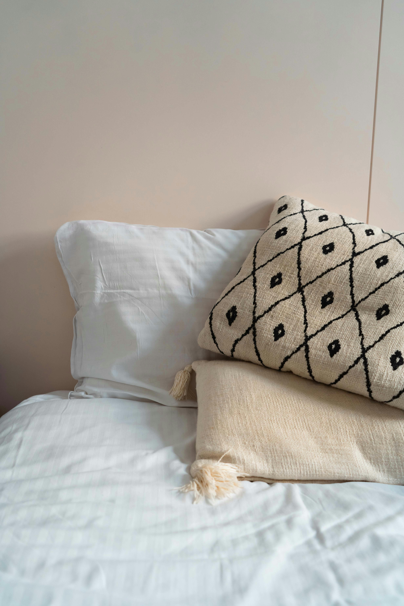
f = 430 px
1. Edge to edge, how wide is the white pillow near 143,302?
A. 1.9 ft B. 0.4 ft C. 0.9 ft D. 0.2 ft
A. 1.9 ft
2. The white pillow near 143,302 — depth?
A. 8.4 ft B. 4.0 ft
B. 4.0 ft
